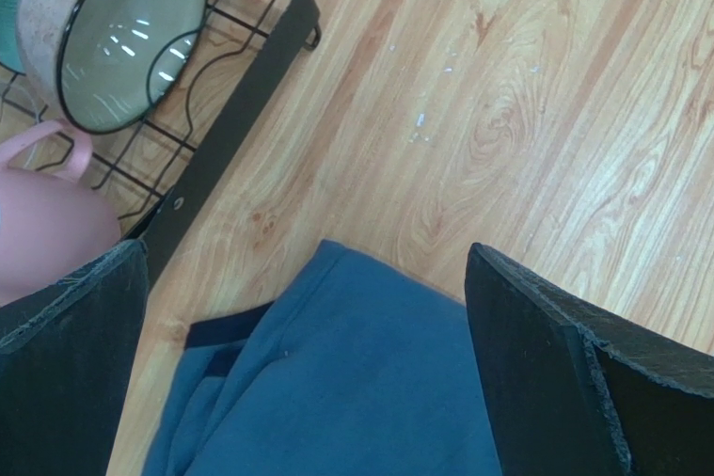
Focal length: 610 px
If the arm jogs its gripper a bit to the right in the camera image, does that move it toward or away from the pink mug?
away from
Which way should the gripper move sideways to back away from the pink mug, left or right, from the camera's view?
right
